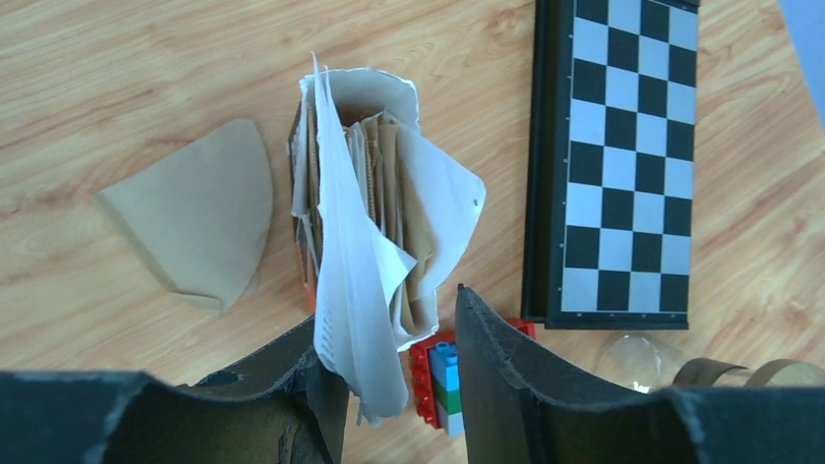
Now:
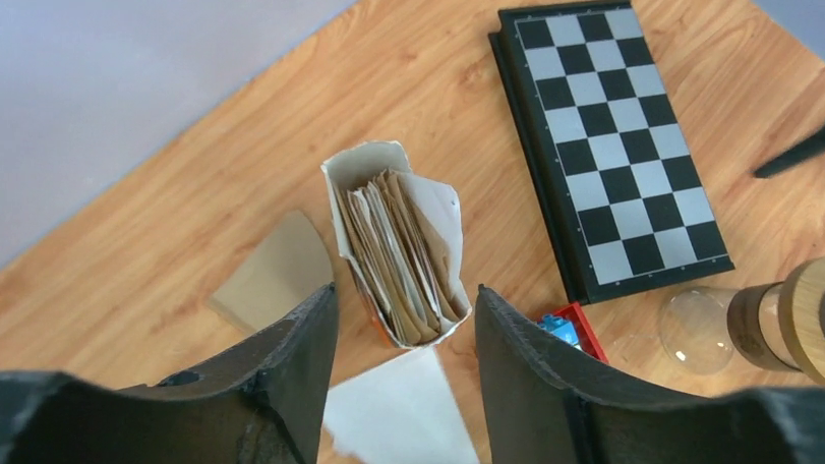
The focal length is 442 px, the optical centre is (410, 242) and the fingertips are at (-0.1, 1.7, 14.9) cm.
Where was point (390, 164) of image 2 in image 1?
[388, 106]
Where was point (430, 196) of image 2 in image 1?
[437, 175]
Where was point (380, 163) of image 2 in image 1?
[375, 99]
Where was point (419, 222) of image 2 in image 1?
[406, 198]
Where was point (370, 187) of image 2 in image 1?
[356, 130]
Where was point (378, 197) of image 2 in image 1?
[363, 148]
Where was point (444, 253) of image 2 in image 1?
[430, 253]
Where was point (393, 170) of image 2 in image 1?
[392, 117]
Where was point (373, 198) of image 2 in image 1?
[356, 147]
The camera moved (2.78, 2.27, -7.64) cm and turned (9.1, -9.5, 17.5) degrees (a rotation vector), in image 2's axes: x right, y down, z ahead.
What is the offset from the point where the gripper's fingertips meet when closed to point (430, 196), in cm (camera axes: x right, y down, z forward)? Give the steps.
Match in image 1: (437, 175)
Lens distortion: small
Corrected for the turn = (437, 175) rotated by (-9.1, 9.5, -17.5) degrees = (499, 228)
Parallax in x = 499 - 430 = 69 px
Pixels from centre = 499 - 410 = 89 px
Depth = (focal length · move right - pixels from centre · move ahead) / parallax = (442 · 2.78 - 89 · (-7.64)) / 69 = (1228.76 - (-679.96)) / 69 = 1908.72 / 69 = 27.7 cm
Right of the camera = (x - centre x) · depth / focal length = (430 - 410) · 27.7 / 442 = 1.3 cm
Down from the camera = (y - centre y) · depth / focal length = (196 - 242) · 27.7 / 442 = -2.9 cm
From the fingertips = (right, down, depth) - fingertips = (1.3, -2.9, 27.7) - (-0.1, 1.7, 14.9) = (1.4, -4.6, 12.8) cm
If I closed now, would that point be between the fingertips? no
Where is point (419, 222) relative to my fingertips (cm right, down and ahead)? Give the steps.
Match in image 1: (406, 198)
Lens distortion: small
Corrected for the turn = (406, 198) rotated by (-9.1, 9.5, -17.5) degrees = (476, 259)
Parallax in x = 476 - 419 = 57 px
Pixels from centre = 476 - 410 = 66 px
Depth = (focal length · move right - pixels from centre · move ahead) / parallax = (442 · 2.78 - 66 · (-7.64)) / 57 = (1228.76 - (-504.24)) / 57 = 1733 / 57 = 30.4 cm
Right of the camera = (x - centre x) · depth / focal length = (419 - 410) · 30.4 / 442 = 0.6 cm
Down from the camera = (y - centre y) · depth / focal length = (222 - 242) · 30.4 / 442 = -1.4 cm
From the fingertips = (right, down, depth) - fingertips = (0.6, -1.4, 30.4) - (-0.1, 1.7, 14.9) = (0.7, -3.1, 15.5) cm
If I closed now, would that point be between the fingertips? no
